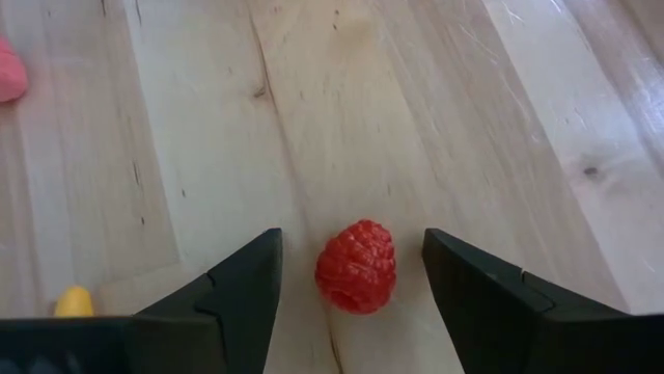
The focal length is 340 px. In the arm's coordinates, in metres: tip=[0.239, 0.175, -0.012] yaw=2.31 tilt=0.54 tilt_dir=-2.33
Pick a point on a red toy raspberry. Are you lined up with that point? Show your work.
Red toy raspberry: pixel (355, 266)
Spot straight below the gripper: (362, 244)
Offset right in the image ≈ -0.003 m
Offset up in the image ≈ -0.006 m
Image right, in the arm's axes = (cos(yaw), sin(yaw)) = (cos(2.31), sin(2.31)) = (-0.674, 0.739)
Image up, in the arm's axes = (-sin(yaw), cos(yaw)) = (-0.739, -0.674)
Move = offset right × image right + offset up × image up = -0.003 × (-0.674, 0.739) + (-0.006) × (-0.739, -0.674) = (0.006, 0.002) m
Target = tip + move = (0.239, 0.175) + (0.006, 0.002) = (0.245, 0.177) m
Length of the move = √(0.006² + 0.002²) = 0.006 m
Lined up (within 0.02 m)? 0.006 < 0.02, so yes
